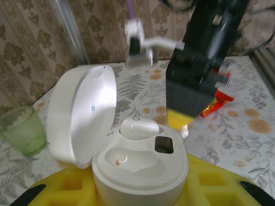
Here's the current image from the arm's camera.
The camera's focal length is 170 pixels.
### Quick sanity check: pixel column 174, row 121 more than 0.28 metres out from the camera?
no

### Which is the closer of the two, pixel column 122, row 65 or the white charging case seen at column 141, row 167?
the white charging case seen at column 141, row 167

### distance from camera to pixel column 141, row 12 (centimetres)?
about 63.1 centimetres

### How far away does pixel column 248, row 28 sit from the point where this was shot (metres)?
about 0.576 metres

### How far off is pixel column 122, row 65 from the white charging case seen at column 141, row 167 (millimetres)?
about 672 millimetres

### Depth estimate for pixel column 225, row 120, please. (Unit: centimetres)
about 36.5 centimetres

